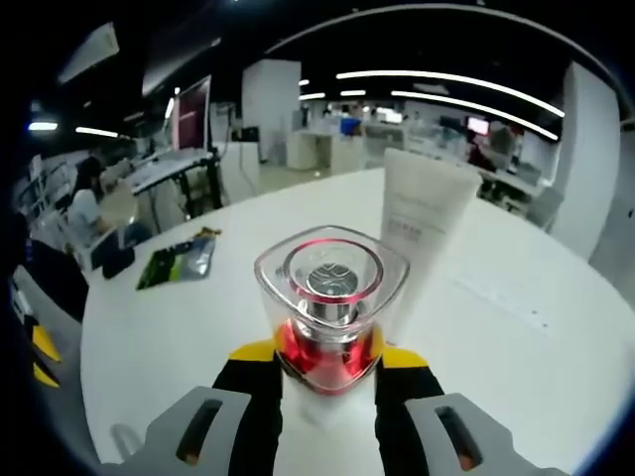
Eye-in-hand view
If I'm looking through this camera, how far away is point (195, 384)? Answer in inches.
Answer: Approximately 5.8 inches.
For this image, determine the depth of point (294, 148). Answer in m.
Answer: Around 3.237 metres.
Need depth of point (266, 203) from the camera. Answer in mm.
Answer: Maybe 508 millimetres.
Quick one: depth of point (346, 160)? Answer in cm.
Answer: Approximately 257.5 centimetres.
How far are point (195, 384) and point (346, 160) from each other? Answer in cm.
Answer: Straight line: 277.2 centimetres.
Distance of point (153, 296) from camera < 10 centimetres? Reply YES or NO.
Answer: NO
